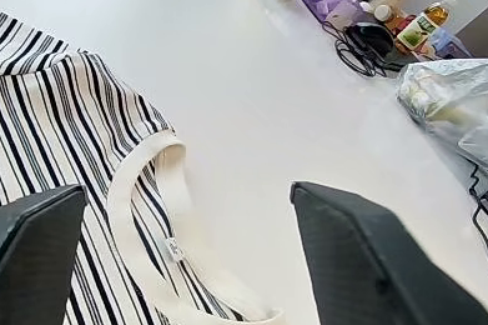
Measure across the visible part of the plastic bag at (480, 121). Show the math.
True size ≈ 19.3 cm
Opposite edges: (477, 59), (483, 167)
Apparent size = √((483 − 477)² + (167 − 59)²) = 108 px
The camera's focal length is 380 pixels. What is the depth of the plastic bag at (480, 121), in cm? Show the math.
Depth = focal length × true size ÷ apparent size = 380 × 19.3 ÷ 108 = 67.9 cm
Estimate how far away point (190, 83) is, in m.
0.38
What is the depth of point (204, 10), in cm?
49.6
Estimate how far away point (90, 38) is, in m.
0.34
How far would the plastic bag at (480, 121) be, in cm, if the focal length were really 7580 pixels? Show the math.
Depth = focal length × true size ÷ apparent size = 7580 × 19.3 ÷ 108 = 1354.6 cm
